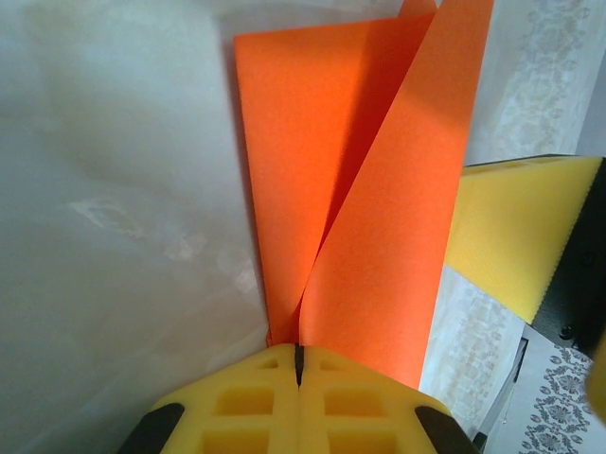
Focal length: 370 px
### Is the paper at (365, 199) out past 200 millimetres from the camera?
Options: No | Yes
No

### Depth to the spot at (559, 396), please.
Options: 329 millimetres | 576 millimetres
576 millimetres

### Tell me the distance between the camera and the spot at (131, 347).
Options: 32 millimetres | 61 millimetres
61 millimetres

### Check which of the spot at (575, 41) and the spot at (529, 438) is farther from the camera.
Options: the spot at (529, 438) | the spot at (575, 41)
the spot at (529, 438)

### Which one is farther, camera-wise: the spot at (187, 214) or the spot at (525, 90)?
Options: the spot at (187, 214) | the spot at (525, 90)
the spot at (525, 90)

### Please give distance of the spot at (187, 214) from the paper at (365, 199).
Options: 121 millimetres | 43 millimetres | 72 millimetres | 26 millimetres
43 millimetres

